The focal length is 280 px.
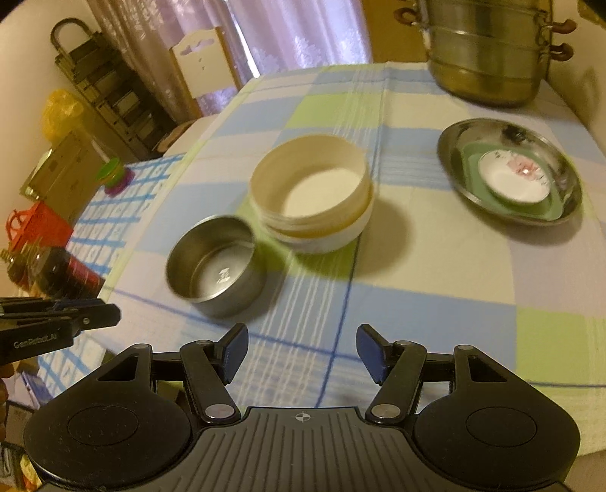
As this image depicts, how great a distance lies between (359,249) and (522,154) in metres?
0.290

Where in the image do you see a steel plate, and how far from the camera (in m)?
(455, 151), 0.320 m

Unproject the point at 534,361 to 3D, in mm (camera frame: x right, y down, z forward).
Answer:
(214, 92, 181)

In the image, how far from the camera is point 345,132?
0.438m

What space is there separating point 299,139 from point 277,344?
8.46 inches

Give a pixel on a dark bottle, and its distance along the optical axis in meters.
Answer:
[67, 271], 0.606 meters

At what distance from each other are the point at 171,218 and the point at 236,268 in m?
0.190

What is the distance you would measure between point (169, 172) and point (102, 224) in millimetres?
411

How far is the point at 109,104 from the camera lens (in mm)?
1517

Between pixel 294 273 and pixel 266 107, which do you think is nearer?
pixel 294 273

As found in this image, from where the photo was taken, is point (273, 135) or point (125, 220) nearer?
point (273, 135)

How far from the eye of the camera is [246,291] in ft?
0.930

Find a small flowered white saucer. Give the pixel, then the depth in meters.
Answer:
(513, 177), 0.288 meters

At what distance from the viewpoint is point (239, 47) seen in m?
1.319

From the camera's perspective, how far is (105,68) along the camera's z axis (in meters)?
1.397

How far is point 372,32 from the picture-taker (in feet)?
1.727

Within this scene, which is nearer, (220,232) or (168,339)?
(168,339)

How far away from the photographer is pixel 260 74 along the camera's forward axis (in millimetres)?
1506

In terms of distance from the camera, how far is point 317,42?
4.121 feet

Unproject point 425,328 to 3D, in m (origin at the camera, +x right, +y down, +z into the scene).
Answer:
(0.114, 0.061, 0.237)
